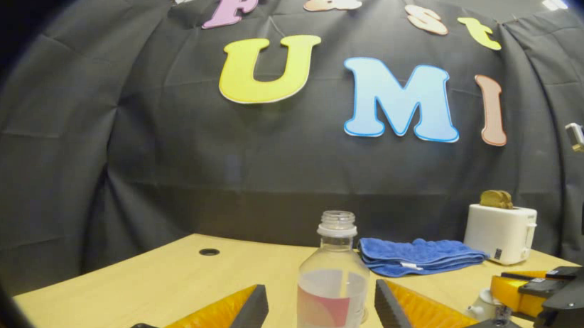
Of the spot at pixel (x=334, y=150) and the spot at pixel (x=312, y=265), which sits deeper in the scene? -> spot at pixel (x=334, y=150)
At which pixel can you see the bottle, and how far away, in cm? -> (x=332, y=304), 14 centimeters
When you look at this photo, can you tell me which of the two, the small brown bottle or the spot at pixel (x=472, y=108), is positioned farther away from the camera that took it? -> Not in view
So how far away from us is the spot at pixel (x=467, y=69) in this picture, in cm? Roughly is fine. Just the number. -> 62
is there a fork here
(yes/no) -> No
